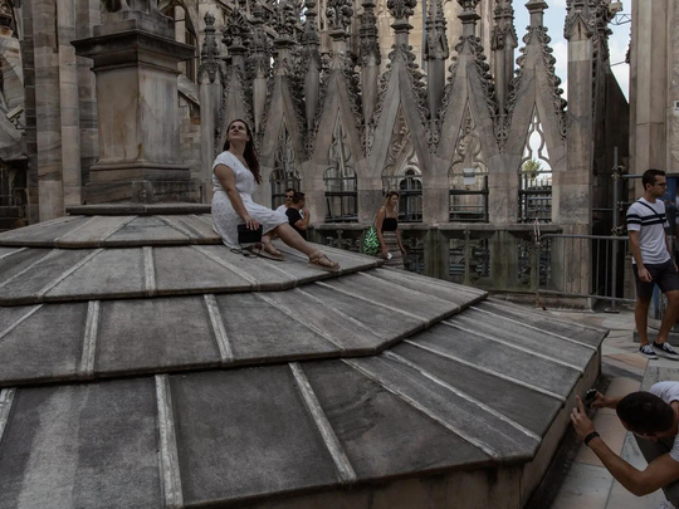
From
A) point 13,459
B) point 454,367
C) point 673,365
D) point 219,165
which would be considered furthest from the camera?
point 673,365

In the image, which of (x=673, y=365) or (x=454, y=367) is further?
(x=673, y=365)

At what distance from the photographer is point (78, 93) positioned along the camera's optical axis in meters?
14.2

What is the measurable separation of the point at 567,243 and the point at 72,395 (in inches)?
304

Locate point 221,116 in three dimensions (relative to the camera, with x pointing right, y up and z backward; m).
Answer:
(-2.18, 2.56, -13.22)

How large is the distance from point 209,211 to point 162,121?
90cm

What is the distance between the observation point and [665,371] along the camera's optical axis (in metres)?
6.02

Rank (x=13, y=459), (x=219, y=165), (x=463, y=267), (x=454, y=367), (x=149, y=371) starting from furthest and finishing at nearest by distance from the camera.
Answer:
1. (x=463, y=267)
2. (x=219, y=165)
3. (x=454, y=367)
4. (x=149, y=371)
5. (x=13, y=459)

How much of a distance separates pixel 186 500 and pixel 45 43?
43.9 feet

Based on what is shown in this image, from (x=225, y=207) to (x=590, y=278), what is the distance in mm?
6056

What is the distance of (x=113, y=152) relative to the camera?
20.3ft

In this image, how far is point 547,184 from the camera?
1205 centimetres

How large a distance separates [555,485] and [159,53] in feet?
15.4

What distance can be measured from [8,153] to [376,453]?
12712mm

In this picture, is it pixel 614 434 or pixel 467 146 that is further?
pixel 467 146

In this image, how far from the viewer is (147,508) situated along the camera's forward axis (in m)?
2.72

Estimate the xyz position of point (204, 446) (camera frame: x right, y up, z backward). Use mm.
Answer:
(-588, -835, -3102)

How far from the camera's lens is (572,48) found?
32.1ft

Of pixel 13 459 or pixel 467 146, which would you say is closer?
pixel 13 459

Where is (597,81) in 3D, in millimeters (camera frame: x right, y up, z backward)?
(3775, 2536, -10509)

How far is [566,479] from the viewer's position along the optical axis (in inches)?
153

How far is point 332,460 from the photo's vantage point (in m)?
3.11

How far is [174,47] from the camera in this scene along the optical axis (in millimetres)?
6253
